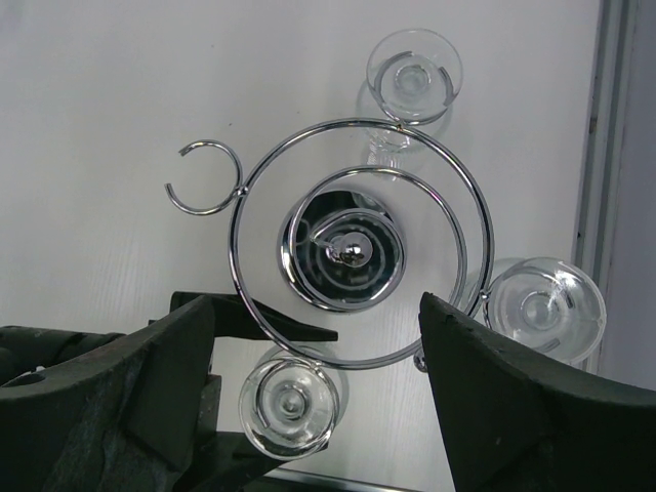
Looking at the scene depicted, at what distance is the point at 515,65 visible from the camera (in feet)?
1.519

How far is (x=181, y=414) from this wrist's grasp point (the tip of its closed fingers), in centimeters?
5.9

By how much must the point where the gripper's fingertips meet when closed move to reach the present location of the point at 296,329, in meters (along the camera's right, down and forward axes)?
(-0.017, 0.032, 0.113)

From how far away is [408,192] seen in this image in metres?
0.463

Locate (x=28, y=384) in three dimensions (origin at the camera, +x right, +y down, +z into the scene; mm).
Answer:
(-54, 24, 72)

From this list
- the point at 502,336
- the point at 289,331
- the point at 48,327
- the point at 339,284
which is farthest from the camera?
the point at 48,327

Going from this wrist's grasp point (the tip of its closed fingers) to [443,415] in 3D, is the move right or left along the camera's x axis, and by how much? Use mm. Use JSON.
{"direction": "right", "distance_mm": 38}

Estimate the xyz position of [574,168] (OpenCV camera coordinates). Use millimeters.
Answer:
(282, -93, 456)

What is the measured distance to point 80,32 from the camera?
49.4cm

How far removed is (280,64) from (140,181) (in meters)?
0.219

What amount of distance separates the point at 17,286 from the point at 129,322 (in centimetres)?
14.8

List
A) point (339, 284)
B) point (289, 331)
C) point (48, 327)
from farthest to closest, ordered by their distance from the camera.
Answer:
1. point (48, 327)
2. point (339, 284)
3. point (289, 331)

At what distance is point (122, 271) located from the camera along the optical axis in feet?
1.569

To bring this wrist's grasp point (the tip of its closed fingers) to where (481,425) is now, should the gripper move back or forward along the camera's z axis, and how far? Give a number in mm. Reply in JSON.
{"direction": "back", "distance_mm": 58}

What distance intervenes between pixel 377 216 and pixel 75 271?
0.368 m

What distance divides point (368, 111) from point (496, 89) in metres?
0.150

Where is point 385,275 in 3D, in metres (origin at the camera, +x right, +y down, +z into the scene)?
(0.064, 0.029, 0.445)

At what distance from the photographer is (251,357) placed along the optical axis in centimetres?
46.6

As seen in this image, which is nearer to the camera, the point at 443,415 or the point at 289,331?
the point at 443,415

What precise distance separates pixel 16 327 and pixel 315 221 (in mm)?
280

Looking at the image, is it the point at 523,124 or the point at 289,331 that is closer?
the point at 289,331

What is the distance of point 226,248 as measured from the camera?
0.473 metres

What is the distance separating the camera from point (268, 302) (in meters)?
0.468

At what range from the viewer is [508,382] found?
78 millimetres

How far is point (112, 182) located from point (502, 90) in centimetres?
47.6

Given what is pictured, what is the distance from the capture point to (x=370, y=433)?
0.455 meters

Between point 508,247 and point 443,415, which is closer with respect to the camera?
point 443,415
